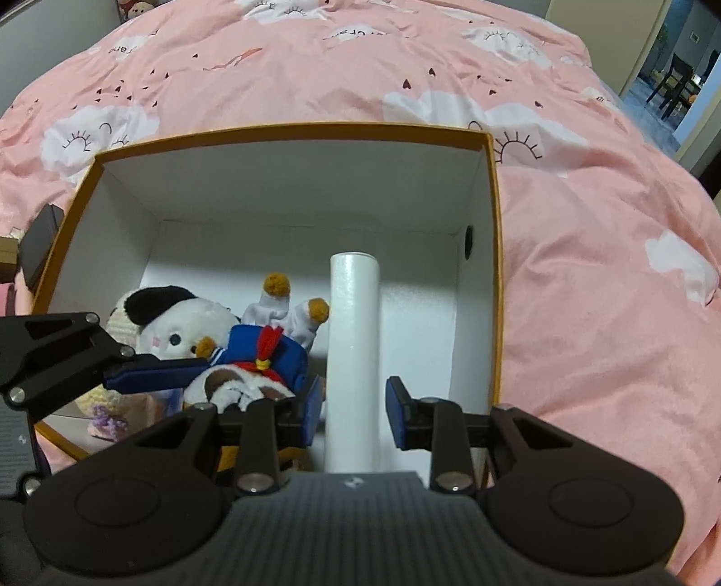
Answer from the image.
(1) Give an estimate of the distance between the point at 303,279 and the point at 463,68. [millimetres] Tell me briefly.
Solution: The estimated distance from the point at 463,68 to the point at 303,279 is 479 millimetres.
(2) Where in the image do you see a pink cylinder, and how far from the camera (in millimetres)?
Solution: No pink cylinder in view, so I can't say.
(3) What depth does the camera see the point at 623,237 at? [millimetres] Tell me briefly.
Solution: From where the picture was taken, the point at 623,237 is about 245 millimetres away.
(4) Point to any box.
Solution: 289,135
